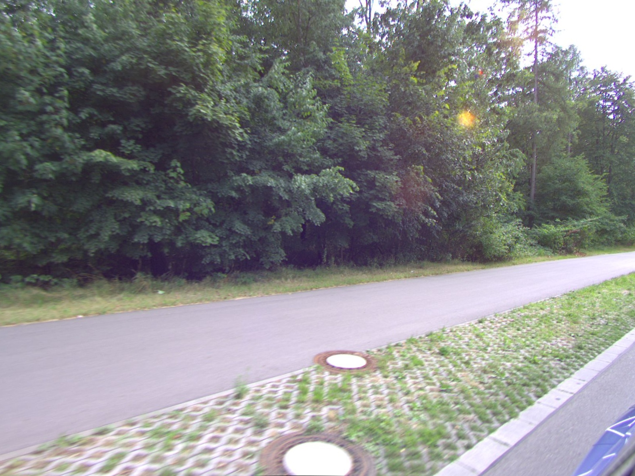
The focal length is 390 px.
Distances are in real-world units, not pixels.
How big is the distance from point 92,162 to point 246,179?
3.42 m

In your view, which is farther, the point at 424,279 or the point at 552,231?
the point at 552,231

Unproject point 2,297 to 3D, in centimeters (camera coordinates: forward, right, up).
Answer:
(699, -575, -105)

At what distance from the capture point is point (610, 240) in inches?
1674

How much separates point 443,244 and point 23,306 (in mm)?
16005

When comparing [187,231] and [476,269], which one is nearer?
[187,231]

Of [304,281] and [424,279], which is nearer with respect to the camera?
[304,281]

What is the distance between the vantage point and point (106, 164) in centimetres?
873

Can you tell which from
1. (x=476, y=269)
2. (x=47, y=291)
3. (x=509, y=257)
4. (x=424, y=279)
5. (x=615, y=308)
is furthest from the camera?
(x=509, y=257)

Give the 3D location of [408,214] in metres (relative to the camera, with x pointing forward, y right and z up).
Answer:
(15.87, 3.64, 0.89)

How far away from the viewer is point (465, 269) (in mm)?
14626

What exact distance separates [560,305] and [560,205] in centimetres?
2864

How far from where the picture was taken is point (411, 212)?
14.3 meters

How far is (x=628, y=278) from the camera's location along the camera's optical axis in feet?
43.8

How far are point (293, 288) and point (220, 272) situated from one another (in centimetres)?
282

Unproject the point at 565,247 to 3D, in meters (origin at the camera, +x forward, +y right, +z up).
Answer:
(26.96, 16.51, -0.62)

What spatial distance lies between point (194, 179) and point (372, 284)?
20.8ft

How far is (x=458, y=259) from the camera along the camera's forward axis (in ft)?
54.6

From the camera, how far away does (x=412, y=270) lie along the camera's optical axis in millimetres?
13488

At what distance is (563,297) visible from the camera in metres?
9.09

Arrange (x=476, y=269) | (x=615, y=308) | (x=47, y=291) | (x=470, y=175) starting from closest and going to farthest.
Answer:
(x=47, y=291)
(x=615, y=308)
(x=476, y=269)
(x=470, y=175)

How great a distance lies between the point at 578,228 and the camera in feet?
87.8

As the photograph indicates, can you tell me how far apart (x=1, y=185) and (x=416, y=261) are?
13187 mm
